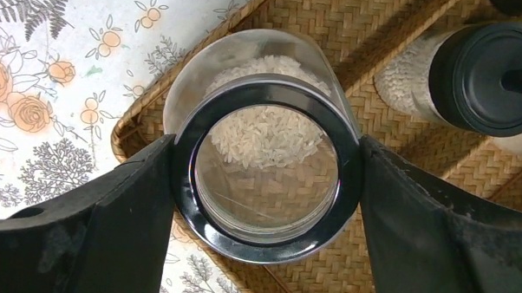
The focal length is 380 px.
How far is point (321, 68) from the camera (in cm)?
14.8
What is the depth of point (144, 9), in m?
0.28
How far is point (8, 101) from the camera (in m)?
0.28
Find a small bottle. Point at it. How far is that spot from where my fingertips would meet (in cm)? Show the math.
Where the fingertips would meet: pixel (267, 141), depth ≈ 14.9 cm
Small bottle: pixel (476, 78), depth ≈ 19.4 cm
Ahead = object depth - fingertip depth = 19.4 - 14.9 = 4.5 cm
Right of the fingertips ≈ 10.8 cm
Down from the fingertips ≈ -2.7 cm
Distance = √(ahead² + right² + down²) = √(4.5² + 10.8² + (-2.7)²) = 12.0 cm
